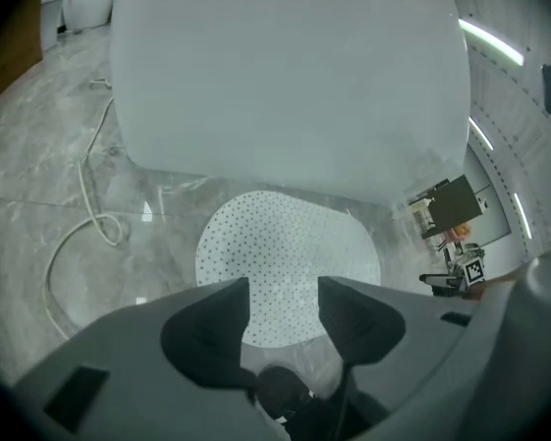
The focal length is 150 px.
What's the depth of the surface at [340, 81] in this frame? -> 188 millimeters.
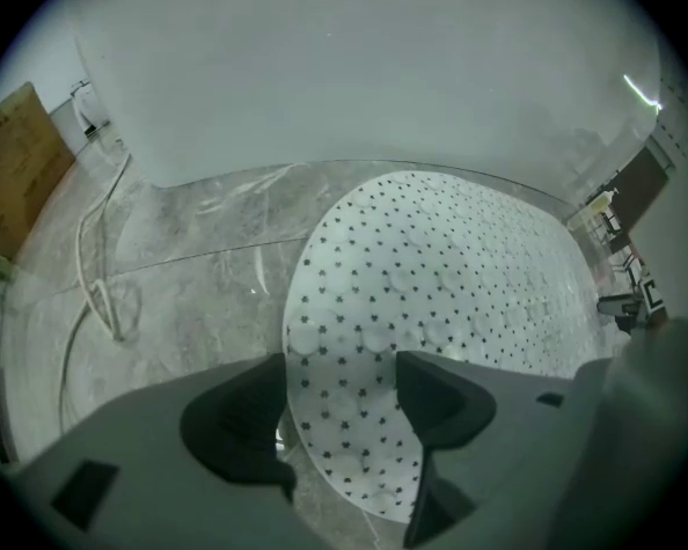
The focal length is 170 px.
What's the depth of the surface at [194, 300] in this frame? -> 110 millimeters.
